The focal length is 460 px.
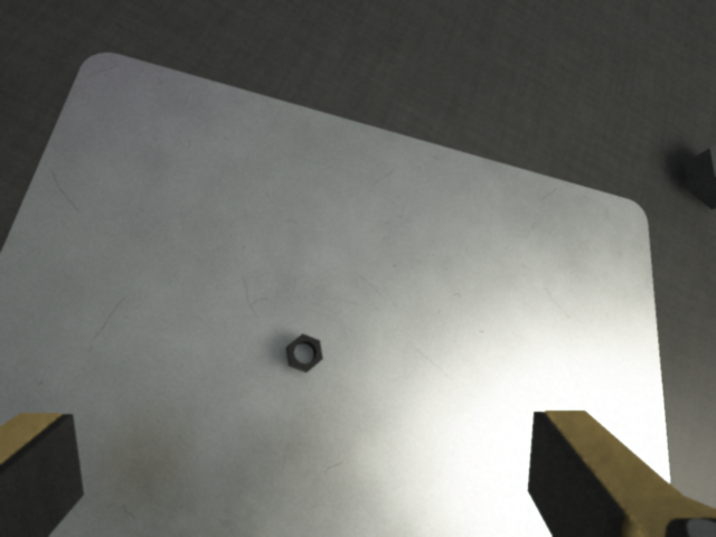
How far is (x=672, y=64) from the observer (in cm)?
30.3

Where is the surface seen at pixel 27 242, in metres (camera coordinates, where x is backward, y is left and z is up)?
(-0.172, 0.123, 0.010)

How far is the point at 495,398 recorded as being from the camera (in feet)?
0.660

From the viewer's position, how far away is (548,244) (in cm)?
23.3

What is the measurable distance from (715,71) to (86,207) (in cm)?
38.8

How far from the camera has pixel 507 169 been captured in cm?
24.1

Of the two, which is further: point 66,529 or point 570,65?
point 570,65

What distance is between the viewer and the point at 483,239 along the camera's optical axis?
22.4 cm

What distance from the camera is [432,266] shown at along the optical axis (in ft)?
0.697

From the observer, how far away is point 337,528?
17.0 cm

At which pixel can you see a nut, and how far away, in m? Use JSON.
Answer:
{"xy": [314, 347], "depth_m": 0.181}

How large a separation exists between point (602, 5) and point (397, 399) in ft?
0.956

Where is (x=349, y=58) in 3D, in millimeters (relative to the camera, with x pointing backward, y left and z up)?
(-236, 4, 107)

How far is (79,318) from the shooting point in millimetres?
169

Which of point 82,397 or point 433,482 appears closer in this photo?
point 82,397

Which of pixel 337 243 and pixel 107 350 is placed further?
pixel 337 243

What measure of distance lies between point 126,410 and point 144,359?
1.8 cm

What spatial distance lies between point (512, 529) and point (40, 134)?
0.812ft
